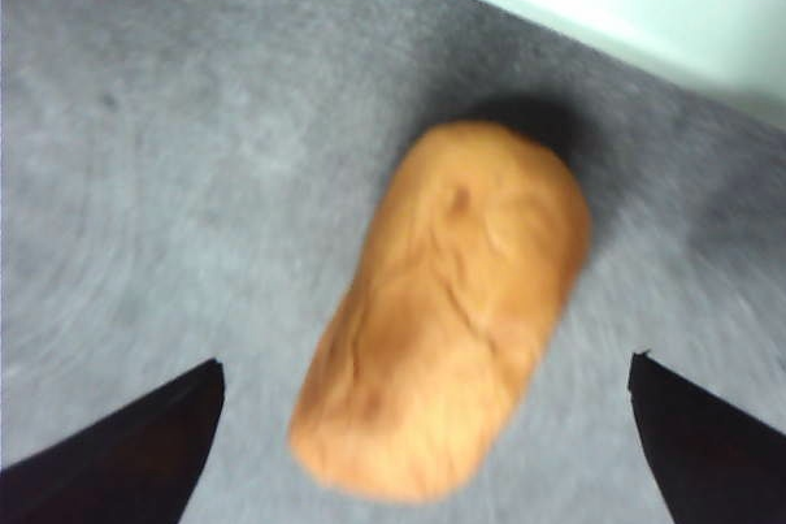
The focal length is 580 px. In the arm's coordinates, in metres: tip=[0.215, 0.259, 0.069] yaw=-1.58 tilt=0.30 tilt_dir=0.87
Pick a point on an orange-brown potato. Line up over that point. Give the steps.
Orange-brown potato: at (444, 306)
Going straight down, the gripper lands at: (430, 376)
Offset right in the picture ~ 0.004 m
Offset up in the picture ~ 0.017 m
Picture right, in the arm's axes = (cos(yaw), sin(yaw)) = (cos(-1.58), sin(-1.58)) = (-0.009, -1.000)
Picture up, in the arm's axes = (-sin(yaw), cos(yaw)) = (1.000, -0.009)
Move = offset right * picture right + offset up * picture up = 0.004 * (-0.009, -1.000) + 0.017 * (1.000, -0.009) = (0.017, -0.004) m
Goal = tip + move = (0.215, 0.259) + (0.017, -0.004) = (0.232, 0.255) m
Distance to move = sqrt(0.017**2 + (-0.004)**2) = 0.017 m
Lined up before the move (within 0.02 m)? 0.017 < 0.02, so yes
